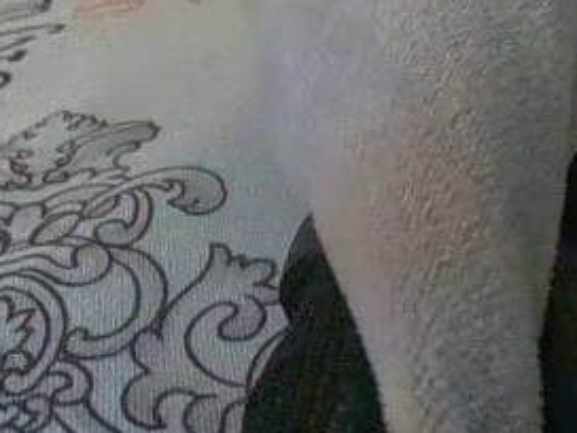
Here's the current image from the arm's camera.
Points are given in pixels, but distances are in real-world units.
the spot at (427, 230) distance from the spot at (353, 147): 0.9 centimetres.
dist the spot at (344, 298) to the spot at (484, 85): 2.0 centimetres.
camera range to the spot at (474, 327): 6.2 centimetres.
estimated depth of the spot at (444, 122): 6.4 centimetres.
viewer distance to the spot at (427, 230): 6.3 centimetres.
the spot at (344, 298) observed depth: 6.6 centimetres.
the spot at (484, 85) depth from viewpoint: 6.5 centimetres.
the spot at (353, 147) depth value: 6.6 centimetres.
